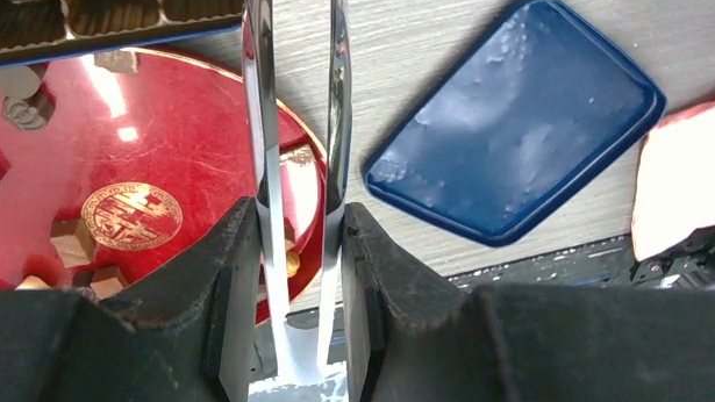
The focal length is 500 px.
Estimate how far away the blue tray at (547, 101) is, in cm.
38.1
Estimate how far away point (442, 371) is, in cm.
4.7
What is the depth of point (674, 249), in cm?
52.6
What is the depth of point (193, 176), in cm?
35.5
